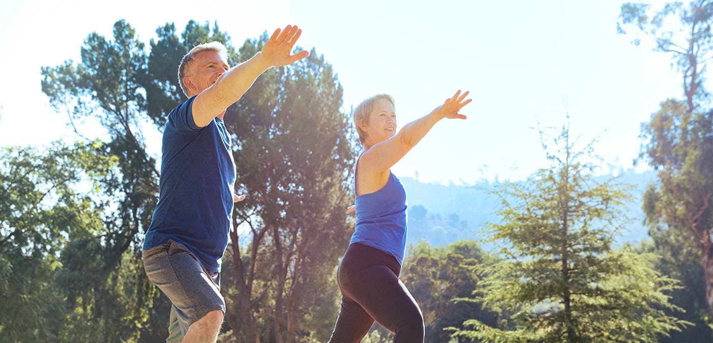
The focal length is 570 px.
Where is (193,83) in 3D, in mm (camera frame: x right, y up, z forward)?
(-718, 387, 2527)

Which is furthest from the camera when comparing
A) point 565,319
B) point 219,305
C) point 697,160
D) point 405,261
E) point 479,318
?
point 405,261

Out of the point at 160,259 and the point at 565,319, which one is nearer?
the point at 160,259

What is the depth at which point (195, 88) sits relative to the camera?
8.30 ft

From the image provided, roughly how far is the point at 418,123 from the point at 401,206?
55 cm

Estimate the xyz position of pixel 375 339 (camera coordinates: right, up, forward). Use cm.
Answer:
(66, -600, 2052)

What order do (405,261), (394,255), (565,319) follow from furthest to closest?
(405,261)
(565,319)
(394,255)

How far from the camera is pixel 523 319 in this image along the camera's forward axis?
1125 cm

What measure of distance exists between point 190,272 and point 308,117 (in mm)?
15422

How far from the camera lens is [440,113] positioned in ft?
8.15

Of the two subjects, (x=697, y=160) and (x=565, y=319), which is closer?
(x=565, y=319)

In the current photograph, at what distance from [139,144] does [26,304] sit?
616 centimetres

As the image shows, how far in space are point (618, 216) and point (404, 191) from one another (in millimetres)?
9706

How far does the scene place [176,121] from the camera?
2176 mm

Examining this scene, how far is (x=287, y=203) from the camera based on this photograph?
16.9 m

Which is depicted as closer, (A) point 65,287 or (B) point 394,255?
(B) point 394,255

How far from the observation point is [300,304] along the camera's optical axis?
1809 cm

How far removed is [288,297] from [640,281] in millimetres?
10245

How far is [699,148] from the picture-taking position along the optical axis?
816 inches

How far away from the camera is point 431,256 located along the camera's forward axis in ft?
118

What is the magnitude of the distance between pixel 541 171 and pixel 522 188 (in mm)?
500

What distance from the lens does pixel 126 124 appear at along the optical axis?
17578 mm

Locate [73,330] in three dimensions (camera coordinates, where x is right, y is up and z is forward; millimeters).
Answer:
(-7981, -4482, 16172)
